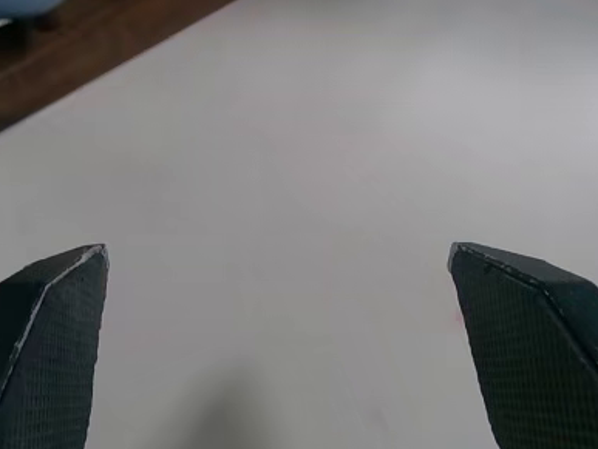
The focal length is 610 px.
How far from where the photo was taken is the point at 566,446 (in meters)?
0.074

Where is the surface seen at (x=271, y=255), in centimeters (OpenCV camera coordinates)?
(-0.7, 0.8, 15.6)

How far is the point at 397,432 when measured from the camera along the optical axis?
0.413ft

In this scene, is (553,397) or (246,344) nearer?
(553,397)

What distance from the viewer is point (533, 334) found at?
0.081m

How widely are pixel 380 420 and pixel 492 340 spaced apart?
0.043 m

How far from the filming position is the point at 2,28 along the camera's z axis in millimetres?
181

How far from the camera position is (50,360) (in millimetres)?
72

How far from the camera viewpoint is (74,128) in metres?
0.181

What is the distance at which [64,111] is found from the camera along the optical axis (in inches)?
7.33

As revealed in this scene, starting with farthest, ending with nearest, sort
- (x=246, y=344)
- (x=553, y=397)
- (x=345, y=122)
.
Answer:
(x=345, y=122)
(x=246, y=344)
(x=553, y=397)

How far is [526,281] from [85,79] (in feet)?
0.528

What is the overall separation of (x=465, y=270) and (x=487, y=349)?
14 millimetres

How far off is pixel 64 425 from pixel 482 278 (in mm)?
64

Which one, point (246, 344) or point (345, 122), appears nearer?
point (246, 344)

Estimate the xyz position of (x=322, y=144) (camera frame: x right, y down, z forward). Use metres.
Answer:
(0.007, -0.025, 0.190)

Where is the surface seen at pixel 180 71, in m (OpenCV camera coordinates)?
(-0.042, -0.054, 0.210)

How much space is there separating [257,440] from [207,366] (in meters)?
0.019

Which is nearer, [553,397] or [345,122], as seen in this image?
[553,397]

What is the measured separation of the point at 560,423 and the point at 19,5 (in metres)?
0.165

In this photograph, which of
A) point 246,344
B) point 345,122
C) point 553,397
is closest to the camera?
point 553,397

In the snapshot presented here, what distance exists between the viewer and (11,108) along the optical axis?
0.174 meters

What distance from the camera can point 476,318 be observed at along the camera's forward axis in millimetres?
99
